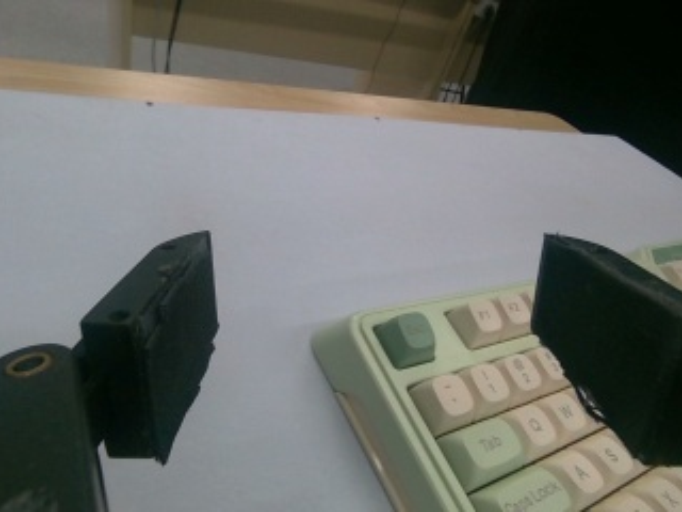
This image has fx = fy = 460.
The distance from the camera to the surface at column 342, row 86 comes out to 178.2 cm.
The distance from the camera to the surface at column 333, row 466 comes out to 16.5 cm.
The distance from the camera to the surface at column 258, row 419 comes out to 16.9 cm.
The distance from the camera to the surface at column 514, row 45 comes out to 148.7 cm.
